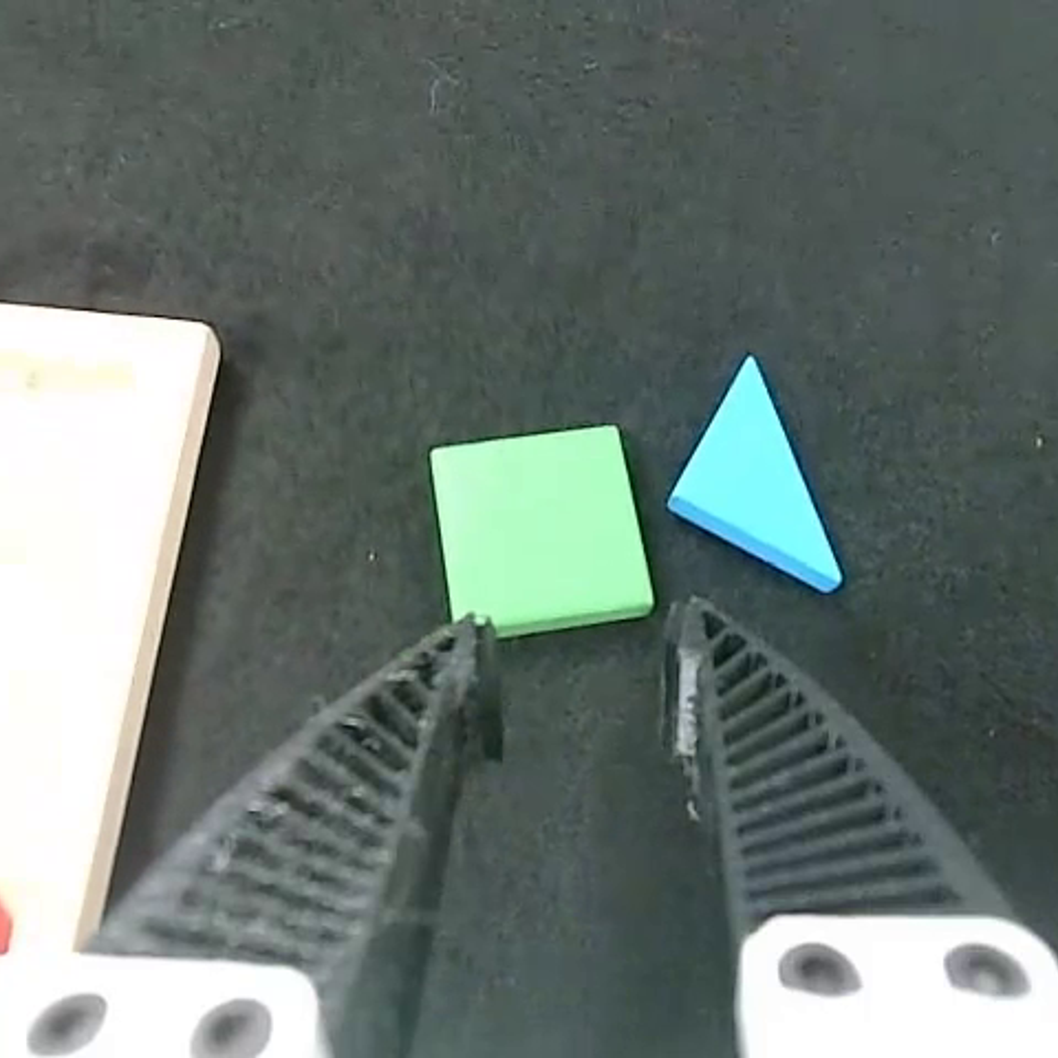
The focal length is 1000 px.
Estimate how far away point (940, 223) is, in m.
0.221
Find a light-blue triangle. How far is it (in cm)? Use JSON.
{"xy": [739, 490], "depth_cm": 18.5}
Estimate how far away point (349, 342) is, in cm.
20.1
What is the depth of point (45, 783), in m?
0.166
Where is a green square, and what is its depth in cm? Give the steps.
Pixel: (538, 527)
Edge pixels: (526, 437), (555, 629)
Size in the image = sqrt((555 - 526)^2 + (629 - 437)^2) = 194 px
Actual size ≈ 3.6 cm
Distance from the camera = focal length * actual size / size in the image = 1000 * 3.6 / 194 = 18.6 cm
